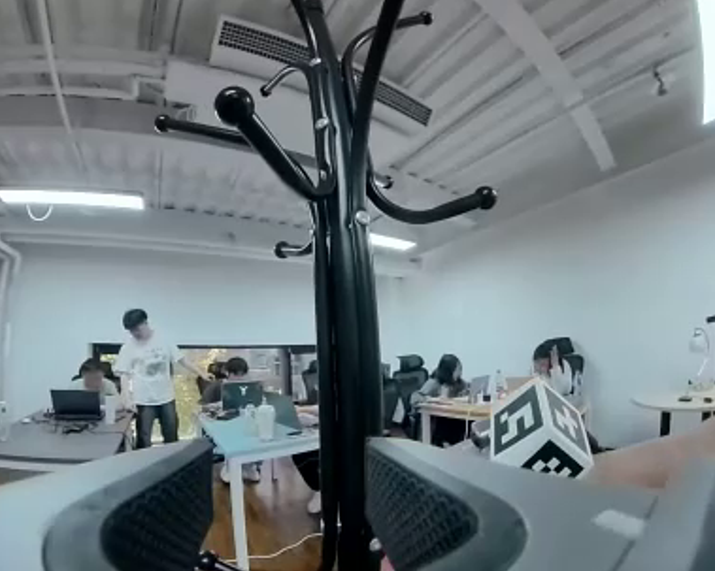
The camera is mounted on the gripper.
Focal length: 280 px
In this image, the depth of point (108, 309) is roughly 2.41 metres.
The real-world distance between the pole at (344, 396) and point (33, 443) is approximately 1.74 metres.
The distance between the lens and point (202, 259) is 3.23 metres.
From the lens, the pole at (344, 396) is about 0.19 metres away.
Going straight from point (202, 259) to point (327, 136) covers 3.56 metres.
